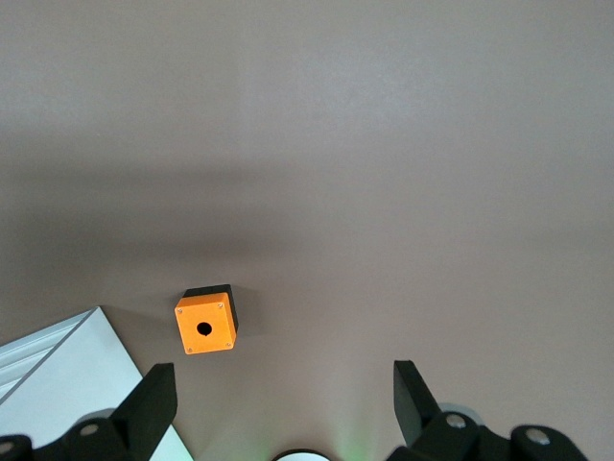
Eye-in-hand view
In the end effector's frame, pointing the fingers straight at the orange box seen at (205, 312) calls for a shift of 135 mm left and 98 mm down.
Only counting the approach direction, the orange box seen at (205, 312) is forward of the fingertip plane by 362 mm.
